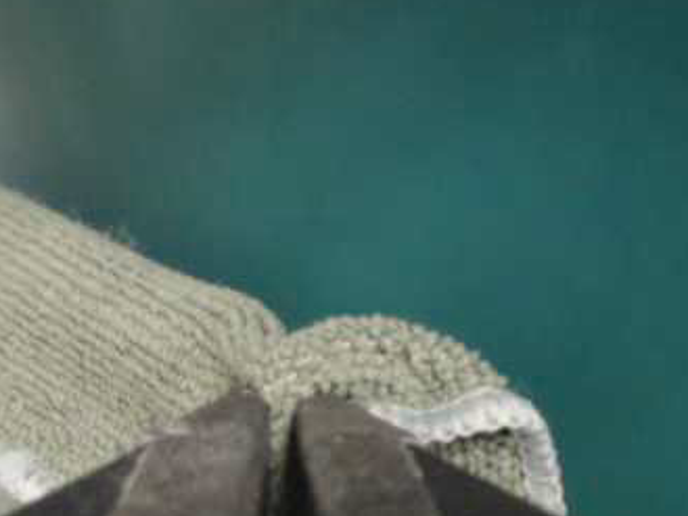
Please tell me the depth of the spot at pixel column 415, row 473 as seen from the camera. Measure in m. 0.114 metres
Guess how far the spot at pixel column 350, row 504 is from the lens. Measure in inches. 4.2 inches
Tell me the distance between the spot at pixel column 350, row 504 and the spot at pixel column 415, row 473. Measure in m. 0.009 metres
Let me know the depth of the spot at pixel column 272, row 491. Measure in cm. 14.6 centimetres
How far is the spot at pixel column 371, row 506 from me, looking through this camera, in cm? 10.7 centimetres
